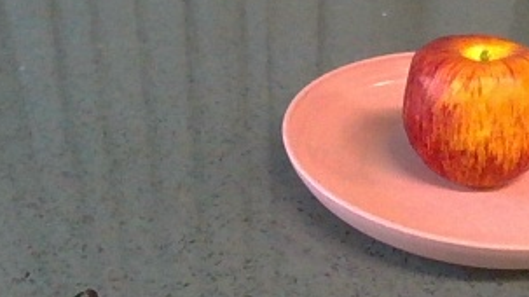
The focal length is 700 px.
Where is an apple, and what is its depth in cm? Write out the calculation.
Pixel: (477, 98)
Edge pixels: (478, 35), (478, 187)
Size in the image = 187 - 35 = 152 px
Actual size ≈ 7.2 cm
Depth = focal length × actual size / size in the image = 700 × 7.2 / 152 = 33.2 cm
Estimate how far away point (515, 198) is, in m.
0.330
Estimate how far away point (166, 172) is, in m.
0.359
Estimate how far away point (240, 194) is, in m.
0.341
